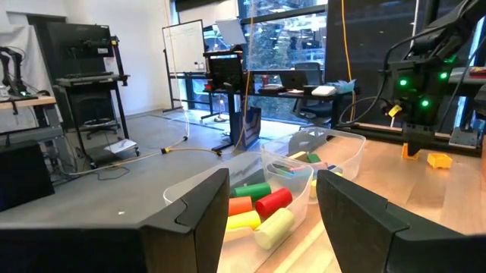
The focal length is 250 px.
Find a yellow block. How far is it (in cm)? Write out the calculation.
Location: (274, 228)
Endpoints: (266, 219), (282, 236)
Size in pixels = √((282 − 266)² + (236 − 219)²) = 23 px
True size ≈ 3.1 cm
Distance = focal length × true size / size in pixels = 250 × 3.1 / 23 = 33.7 cm
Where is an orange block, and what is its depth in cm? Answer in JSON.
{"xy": [405, 155], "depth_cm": 59.1}
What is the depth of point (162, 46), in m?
4.714
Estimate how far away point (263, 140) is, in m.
3.277
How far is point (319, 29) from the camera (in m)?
3.091
